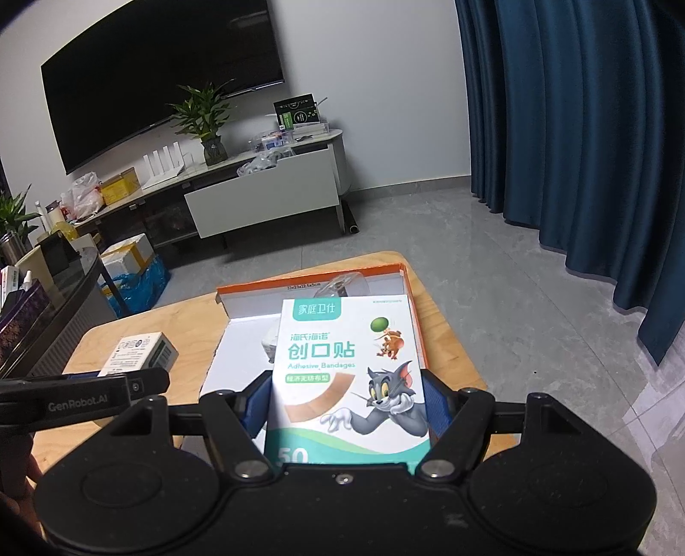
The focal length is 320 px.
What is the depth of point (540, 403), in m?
0.078
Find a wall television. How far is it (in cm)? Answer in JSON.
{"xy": [162, 69], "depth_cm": 107.4}
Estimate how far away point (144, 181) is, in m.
1.442
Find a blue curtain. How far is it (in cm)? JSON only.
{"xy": [578, 128], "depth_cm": 73.7}
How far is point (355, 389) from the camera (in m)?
0.126
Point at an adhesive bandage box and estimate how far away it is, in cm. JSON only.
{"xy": [349, 372], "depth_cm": 13.1}
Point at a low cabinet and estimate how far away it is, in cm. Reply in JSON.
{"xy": [266, 193], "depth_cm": 117.5}
